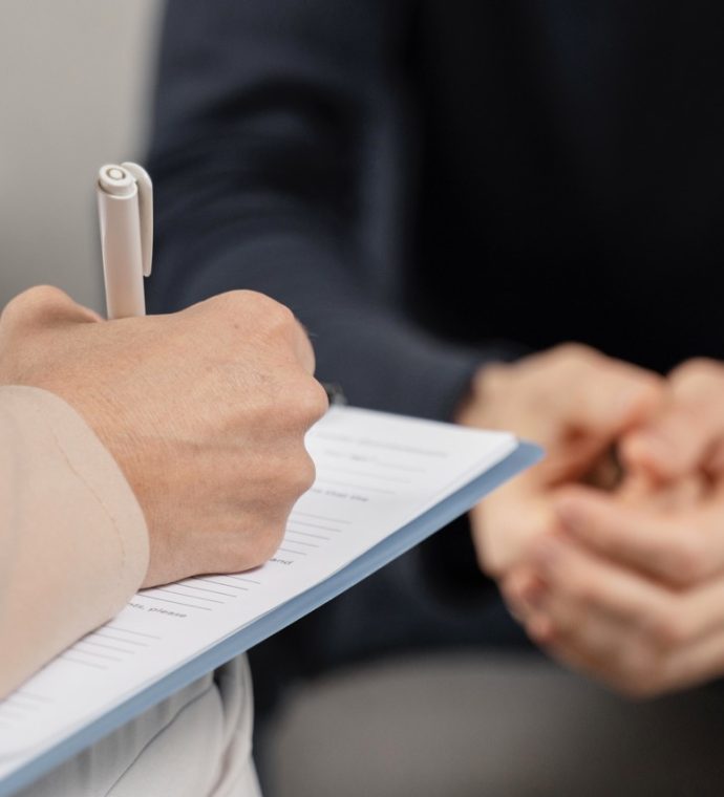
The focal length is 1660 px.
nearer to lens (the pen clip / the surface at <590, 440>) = pen clip
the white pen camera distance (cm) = 55.6
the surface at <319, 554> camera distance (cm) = 56.0
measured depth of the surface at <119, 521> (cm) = 51.1
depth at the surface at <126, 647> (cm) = 50.4
